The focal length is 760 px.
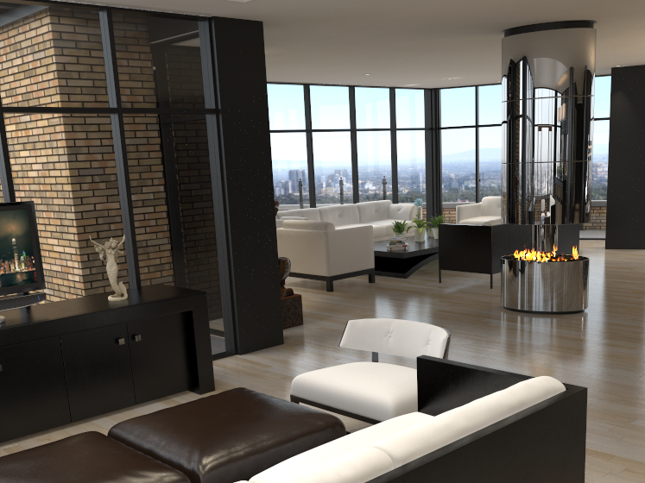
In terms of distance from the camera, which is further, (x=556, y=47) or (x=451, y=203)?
(x=451, y=203)

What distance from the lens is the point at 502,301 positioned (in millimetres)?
7882

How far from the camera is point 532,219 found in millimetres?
7467

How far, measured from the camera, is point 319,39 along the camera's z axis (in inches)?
302

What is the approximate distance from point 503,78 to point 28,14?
435cm

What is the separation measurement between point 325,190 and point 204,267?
21.1 ft

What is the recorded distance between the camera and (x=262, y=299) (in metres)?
6.65

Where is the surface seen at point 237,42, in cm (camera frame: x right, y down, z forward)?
(-68, -158, 638)

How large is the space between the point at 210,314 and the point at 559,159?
3.59 metres

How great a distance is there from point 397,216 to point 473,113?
8.61 feet

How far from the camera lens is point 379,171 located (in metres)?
13.5

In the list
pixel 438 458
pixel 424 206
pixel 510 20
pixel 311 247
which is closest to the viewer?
pixel 438 458

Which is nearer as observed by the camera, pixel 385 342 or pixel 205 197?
pixel 385 342

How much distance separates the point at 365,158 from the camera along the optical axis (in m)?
13.2

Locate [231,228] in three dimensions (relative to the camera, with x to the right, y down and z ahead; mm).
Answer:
(-750, -105, 6412)

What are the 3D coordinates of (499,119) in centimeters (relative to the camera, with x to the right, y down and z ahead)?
(315, -215, 1383)

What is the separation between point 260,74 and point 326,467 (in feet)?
16.2

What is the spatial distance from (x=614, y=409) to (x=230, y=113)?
147 inches

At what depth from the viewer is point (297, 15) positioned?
637cm

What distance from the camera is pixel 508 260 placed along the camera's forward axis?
304 inches

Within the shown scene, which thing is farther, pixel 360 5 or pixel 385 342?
pixel 360 5

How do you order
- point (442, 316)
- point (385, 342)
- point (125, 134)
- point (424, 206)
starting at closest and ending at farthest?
1. point (385, 342)
2. point (125, 134)
3. point (442, 316)
4. point (424, 206)

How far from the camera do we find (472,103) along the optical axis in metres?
14.0
